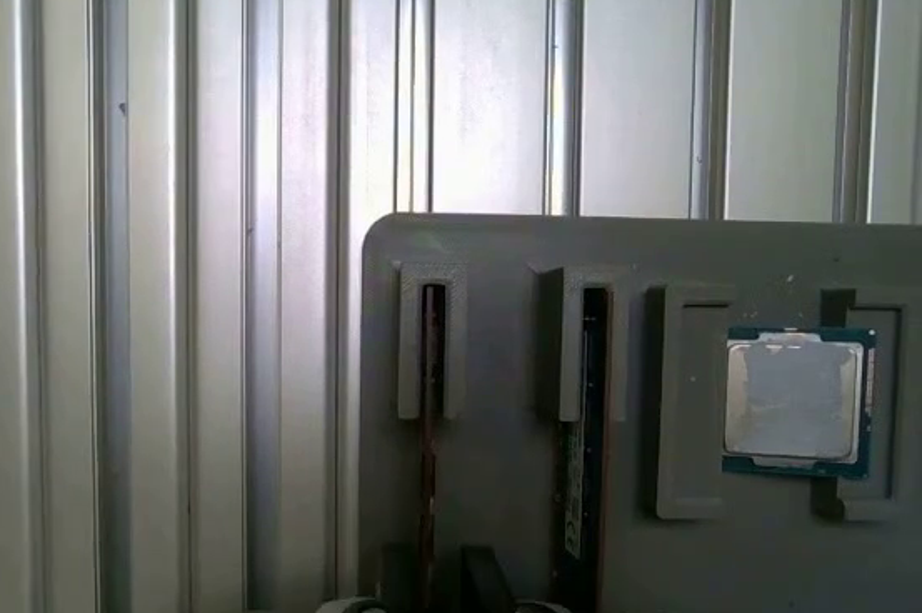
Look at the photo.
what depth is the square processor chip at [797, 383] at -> 16.0cm
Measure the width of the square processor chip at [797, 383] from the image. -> 3.4cm
